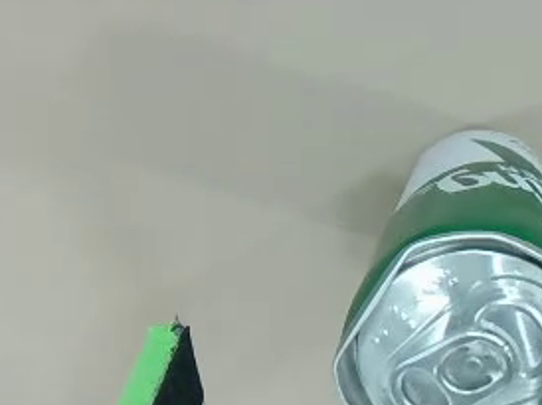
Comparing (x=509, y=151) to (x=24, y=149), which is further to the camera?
(x=24, y=149)

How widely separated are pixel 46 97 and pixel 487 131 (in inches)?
6.95

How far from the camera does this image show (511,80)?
241 millimetres

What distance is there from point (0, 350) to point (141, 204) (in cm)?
12.0

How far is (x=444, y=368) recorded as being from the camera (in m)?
0.14

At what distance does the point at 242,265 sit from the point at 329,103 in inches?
2.99

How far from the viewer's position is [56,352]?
0.33m

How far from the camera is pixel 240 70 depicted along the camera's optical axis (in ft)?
0.87

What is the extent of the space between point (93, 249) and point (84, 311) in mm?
32

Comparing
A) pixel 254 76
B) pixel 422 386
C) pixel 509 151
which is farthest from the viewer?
pixel 254 76

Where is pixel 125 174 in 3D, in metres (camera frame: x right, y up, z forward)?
(-0.059, 0.010, 0.290)

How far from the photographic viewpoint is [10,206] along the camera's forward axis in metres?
0.31

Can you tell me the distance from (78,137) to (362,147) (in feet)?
0.38

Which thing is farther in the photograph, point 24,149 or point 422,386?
point 24,149

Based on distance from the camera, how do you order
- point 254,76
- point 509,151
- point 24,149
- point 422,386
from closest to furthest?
point 422,386 < point 509,151 < point 254,76 < point 24,149

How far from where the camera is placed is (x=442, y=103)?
250 millimetres

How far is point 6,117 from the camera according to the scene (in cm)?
29.6

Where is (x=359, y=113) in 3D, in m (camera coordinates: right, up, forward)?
(0.032, 0.032, 0.259)

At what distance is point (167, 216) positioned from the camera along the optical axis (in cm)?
29.1

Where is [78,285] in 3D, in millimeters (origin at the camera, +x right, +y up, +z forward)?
(-86, -38, 314)

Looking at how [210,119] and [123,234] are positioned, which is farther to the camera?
[123,234]

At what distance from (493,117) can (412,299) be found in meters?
0.13

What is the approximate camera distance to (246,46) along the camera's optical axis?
0.856 feet
